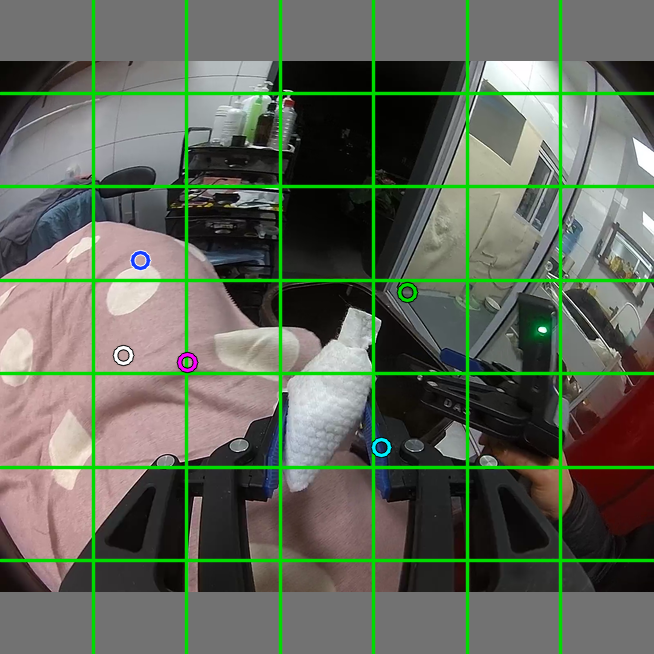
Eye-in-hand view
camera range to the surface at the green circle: 171.3 centimetres.
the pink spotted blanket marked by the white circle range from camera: 16.0 centimetres.
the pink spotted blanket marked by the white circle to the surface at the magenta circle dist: 8.4 centimetres.
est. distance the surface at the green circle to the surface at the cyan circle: 175.9 centimetres.
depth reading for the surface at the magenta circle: 14.3 centimetres.
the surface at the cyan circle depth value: 7.8 centimetres.
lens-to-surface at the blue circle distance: 22.7 centimetres.
